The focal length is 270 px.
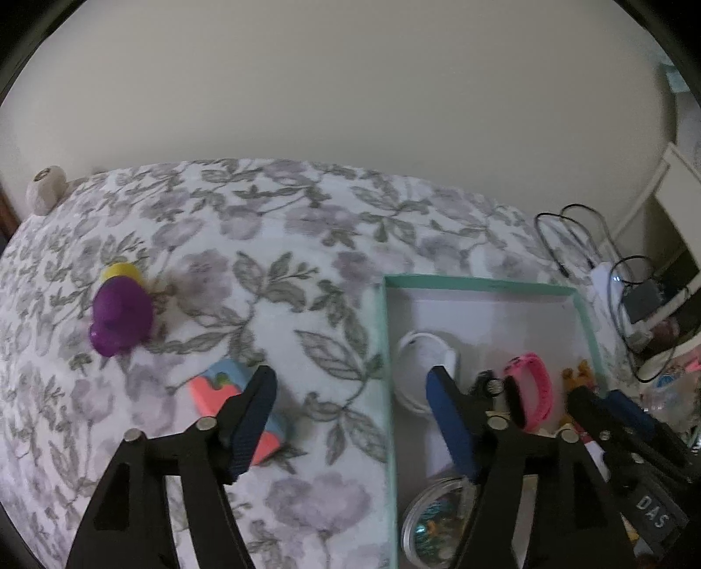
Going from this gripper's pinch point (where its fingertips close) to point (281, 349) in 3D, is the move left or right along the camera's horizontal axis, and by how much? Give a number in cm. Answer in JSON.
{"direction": "left", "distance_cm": 4.9}

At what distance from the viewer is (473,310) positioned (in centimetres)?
22.0

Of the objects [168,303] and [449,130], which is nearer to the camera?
[168,303]

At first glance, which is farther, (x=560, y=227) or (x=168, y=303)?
(x=560, y=227)

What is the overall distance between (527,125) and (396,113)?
186mm

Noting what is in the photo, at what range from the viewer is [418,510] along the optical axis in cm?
11.2

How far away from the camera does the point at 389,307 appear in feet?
0.70

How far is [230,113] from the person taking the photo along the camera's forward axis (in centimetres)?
28.7

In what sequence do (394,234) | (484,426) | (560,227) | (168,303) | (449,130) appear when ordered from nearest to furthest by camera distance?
(484,426) → (168,303) → (394,234) → (449,130) → (560,227)

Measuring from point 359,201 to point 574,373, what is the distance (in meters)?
0.30

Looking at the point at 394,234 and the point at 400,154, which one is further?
the point at 400,154

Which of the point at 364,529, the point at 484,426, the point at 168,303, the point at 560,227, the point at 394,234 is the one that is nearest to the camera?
the point at 484,426

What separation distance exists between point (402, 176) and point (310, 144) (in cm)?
13.6

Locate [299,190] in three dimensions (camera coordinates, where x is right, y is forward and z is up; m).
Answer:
(-0.057, 0.286, 0.126)

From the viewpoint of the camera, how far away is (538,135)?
0.839 ft

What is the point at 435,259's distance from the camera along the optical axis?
242mm

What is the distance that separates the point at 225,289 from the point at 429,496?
0.703 feet

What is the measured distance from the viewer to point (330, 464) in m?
0.15

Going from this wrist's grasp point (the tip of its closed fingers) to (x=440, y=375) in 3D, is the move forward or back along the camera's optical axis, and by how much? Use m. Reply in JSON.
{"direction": "back", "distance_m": 0.030}

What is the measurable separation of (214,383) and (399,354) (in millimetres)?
126

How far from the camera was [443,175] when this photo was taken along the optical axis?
0.34m

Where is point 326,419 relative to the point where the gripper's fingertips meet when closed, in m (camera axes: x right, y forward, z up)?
(-0.015, 0.039, -0.045)

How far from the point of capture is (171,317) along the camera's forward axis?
0.633ft

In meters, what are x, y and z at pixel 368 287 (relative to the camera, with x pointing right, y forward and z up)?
(0.016, 0.225, 0.011)

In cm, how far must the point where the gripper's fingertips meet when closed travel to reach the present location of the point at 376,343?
7.3

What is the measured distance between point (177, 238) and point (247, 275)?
10.4cm

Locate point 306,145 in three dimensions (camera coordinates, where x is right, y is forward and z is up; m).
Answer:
(-0.060, 0.328, 0.217)
